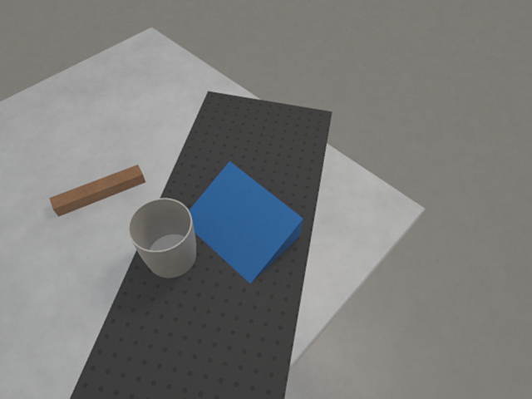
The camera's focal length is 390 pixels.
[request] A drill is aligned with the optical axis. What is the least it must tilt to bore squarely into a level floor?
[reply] around 35 deg
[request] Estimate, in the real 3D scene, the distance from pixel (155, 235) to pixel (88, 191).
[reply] around 5.2 inches
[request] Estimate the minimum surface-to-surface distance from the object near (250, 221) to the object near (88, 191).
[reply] around 3.8 inches
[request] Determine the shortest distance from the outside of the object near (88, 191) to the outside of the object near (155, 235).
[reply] around 4.2 inches
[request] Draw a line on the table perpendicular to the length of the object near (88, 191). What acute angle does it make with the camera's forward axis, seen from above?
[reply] around 30 deg
